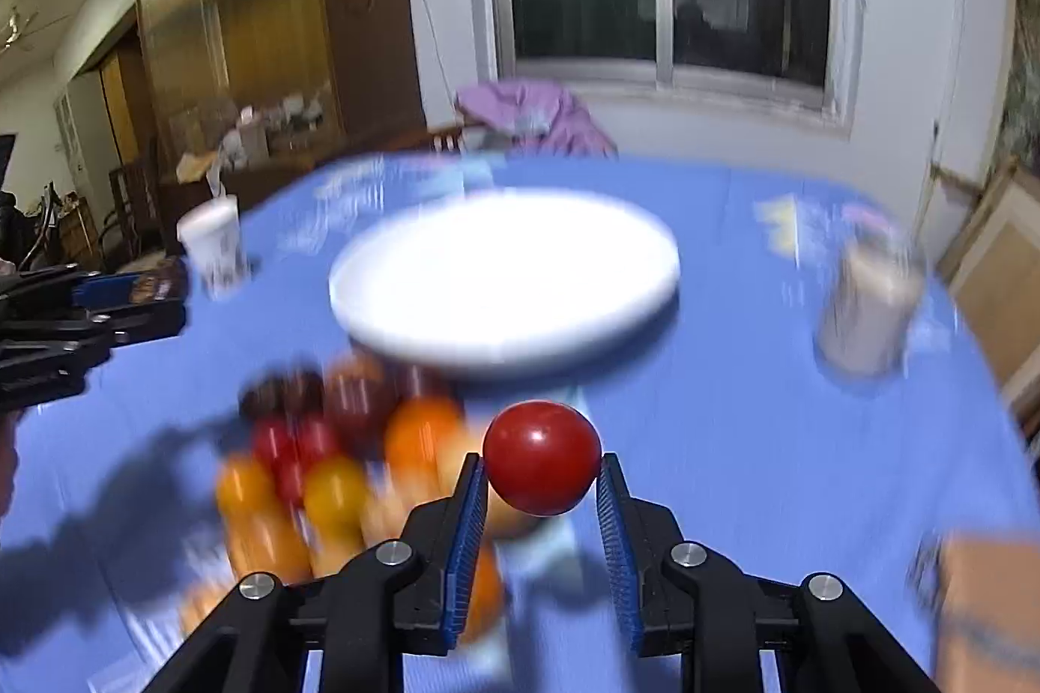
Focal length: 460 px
If I put my fingers on the right side of the red tomato at (542, 453), from the camera's view, are they between the red tomato at (542, 453) and the paper cup?
A) yes B) no
Answer: B
In a horizontally flipped copy of this image, which side of the red tomato at (542, 453) would the paper cup be on, right or left?
A) left B) right
Answer: B
